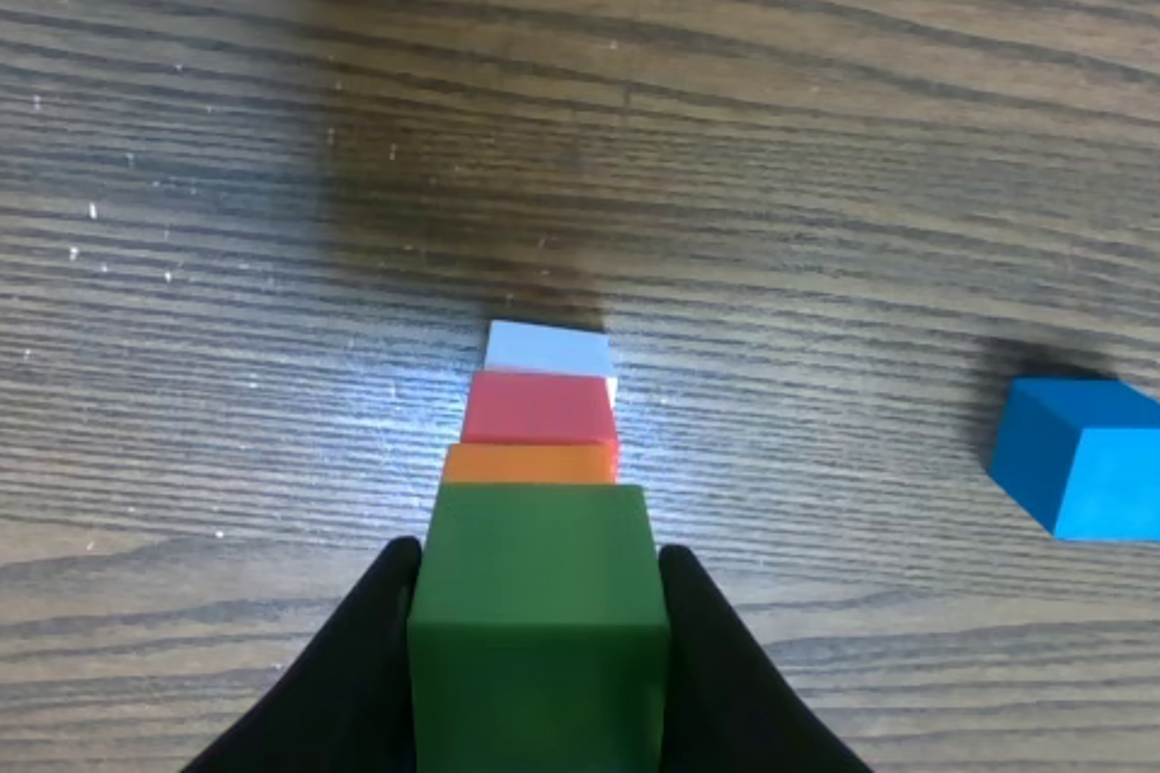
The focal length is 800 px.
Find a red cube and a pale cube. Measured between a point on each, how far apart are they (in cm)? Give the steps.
Red cube: pixel (543, 405), depth ≈ 13.6 cm
Pale cube: pixel (550, 350), depth ≈ 16.8 cm
Difference in the image plane ≈ 1.0 cm
Depth difference = 16.8 - 13.6 = 3.2 cm
Distance = √(difference in the image plane² + depth difference²) = √(1.0² + 3.2²) = 3.4 cm
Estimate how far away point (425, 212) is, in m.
0.170
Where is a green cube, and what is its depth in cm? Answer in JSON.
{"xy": [538, 643], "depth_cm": 7.6}
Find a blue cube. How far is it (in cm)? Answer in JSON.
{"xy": [1098, 456], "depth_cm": 15.9}
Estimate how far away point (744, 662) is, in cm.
6.8
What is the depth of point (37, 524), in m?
0.195
